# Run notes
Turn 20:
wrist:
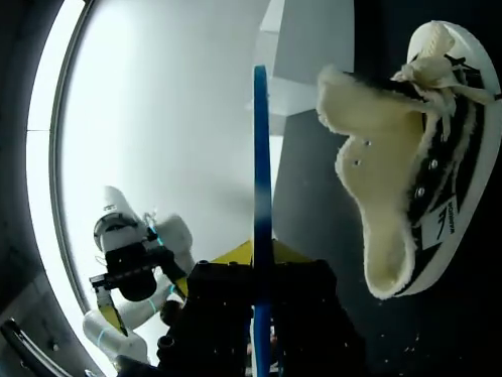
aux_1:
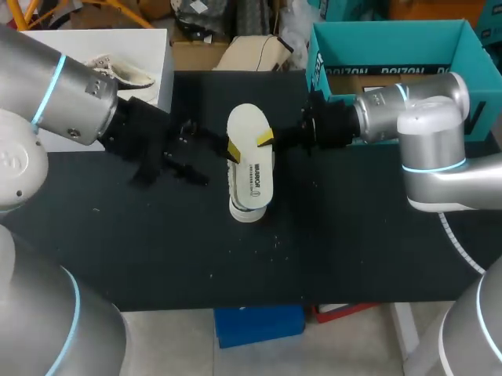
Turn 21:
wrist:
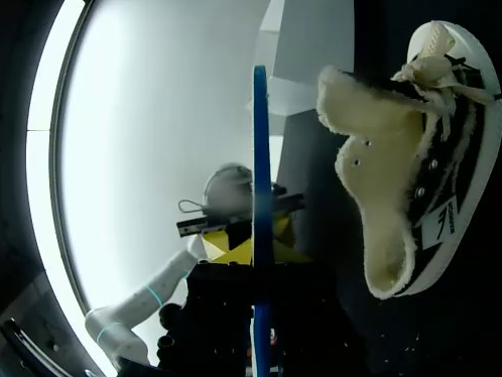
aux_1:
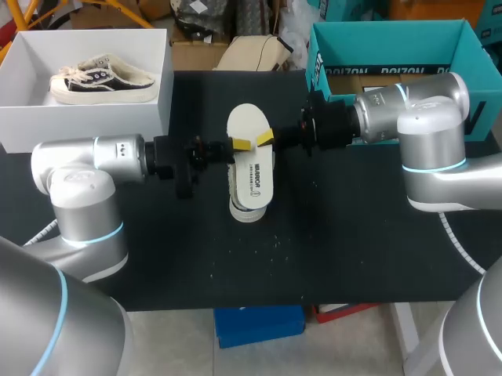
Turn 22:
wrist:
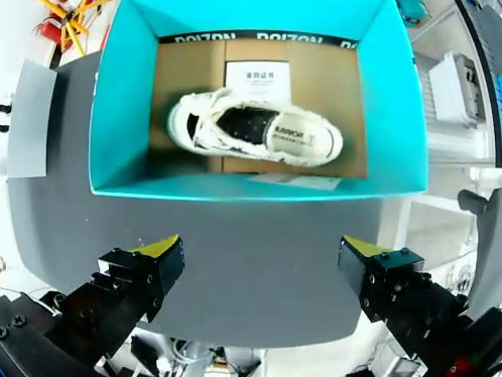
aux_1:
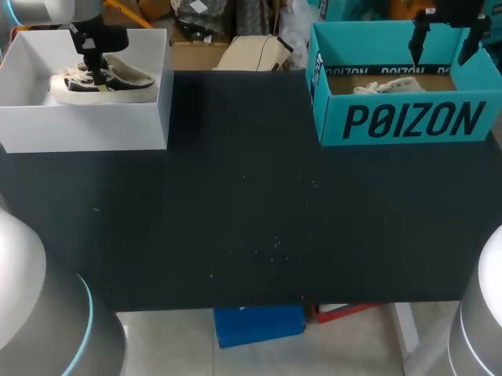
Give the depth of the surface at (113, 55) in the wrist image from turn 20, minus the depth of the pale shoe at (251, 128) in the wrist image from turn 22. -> 91 cm.
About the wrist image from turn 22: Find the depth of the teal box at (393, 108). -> 23 cm.
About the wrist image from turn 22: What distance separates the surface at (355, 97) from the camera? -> 32 cm.
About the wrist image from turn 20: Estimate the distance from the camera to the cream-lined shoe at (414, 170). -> 9 cm.
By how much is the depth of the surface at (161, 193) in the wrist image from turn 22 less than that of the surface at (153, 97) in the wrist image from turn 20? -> 110 cm.
